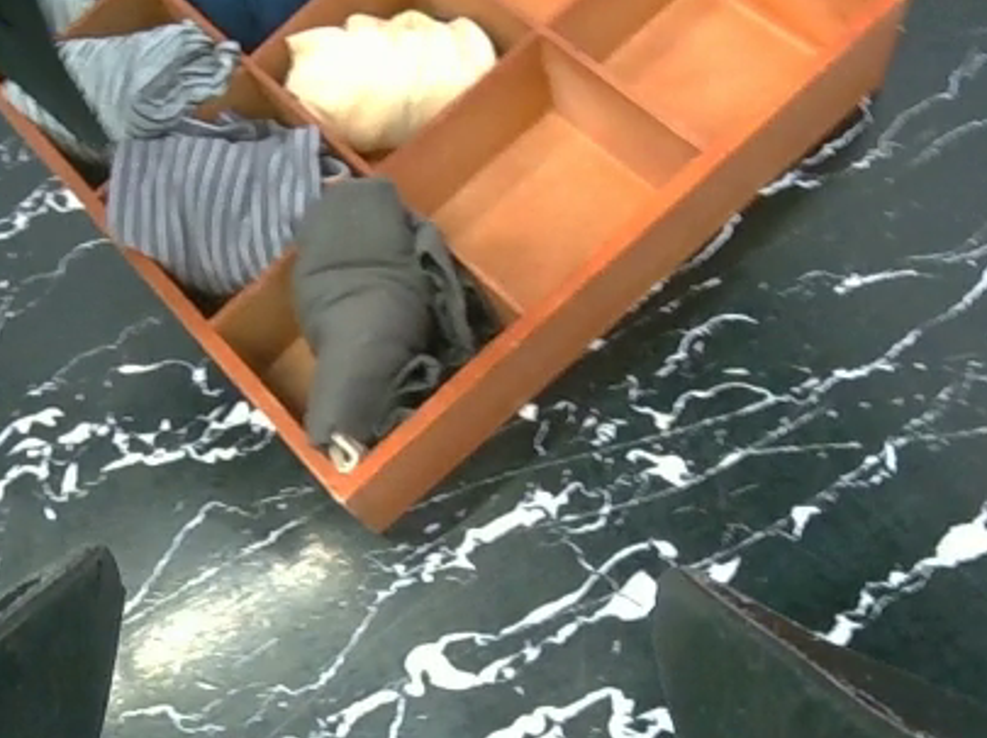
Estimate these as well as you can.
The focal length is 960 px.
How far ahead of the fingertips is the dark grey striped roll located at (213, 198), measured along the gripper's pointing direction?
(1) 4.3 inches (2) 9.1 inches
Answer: 2
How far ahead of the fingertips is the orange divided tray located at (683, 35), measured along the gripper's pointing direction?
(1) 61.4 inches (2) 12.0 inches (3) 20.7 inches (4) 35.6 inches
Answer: 2
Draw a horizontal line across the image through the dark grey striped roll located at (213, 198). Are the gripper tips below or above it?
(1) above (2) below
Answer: 2
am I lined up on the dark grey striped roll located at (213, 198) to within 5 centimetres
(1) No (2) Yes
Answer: 1
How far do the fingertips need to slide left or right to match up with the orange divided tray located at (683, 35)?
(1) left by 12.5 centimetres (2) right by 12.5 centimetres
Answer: 2
